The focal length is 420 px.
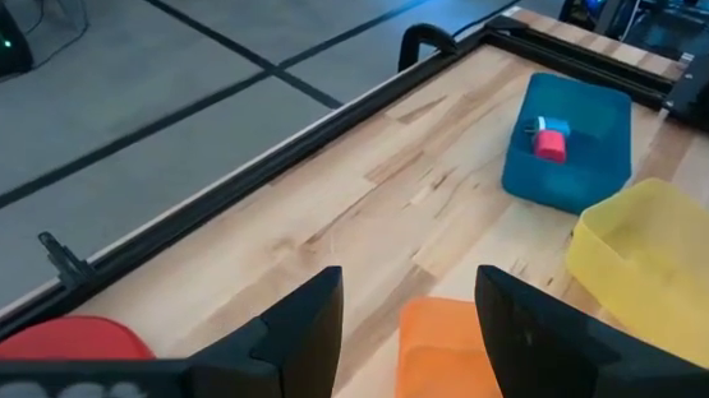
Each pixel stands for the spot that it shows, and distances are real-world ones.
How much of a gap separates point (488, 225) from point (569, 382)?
0.40m

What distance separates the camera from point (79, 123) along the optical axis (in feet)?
6.45

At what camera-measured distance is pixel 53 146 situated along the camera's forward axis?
6.067ft

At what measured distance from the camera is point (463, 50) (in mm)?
703

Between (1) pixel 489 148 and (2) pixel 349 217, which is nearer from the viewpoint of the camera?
(2) pixel 349 217

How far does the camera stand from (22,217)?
157.5cm

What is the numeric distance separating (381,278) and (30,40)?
9.751ft

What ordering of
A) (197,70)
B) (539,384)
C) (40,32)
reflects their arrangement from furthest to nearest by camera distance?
(40,32)
(197,70)
(539,384)

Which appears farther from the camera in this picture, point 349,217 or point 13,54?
point 13,54

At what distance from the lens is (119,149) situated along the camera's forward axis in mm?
1837

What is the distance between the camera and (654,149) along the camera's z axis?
54.5 centimetres

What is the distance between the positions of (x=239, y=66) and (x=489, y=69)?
1928mm

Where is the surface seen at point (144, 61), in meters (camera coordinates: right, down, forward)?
(-1.152, -0.755, 2.356)

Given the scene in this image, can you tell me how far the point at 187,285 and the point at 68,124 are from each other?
1.98 meters

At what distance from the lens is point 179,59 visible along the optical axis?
7.793 feet

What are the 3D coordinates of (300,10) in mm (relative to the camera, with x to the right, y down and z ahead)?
(-356, -1265, 2839)

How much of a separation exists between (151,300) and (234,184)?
0.15 metres

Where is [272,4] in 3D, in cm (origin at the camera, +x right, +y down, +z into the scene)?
(-55.3, -132.6, 288.8)

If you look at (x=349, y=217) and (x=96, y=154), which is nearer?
(x=349, y=217)

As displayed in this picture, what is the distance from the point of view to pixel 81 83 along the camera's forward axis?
7.185 ft

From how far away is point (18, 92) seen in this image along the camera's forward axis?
2124mm

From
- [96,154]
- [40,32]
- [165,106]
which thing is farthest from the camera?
[40,32]

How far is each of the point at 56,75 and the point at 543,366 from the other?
9.044 ft
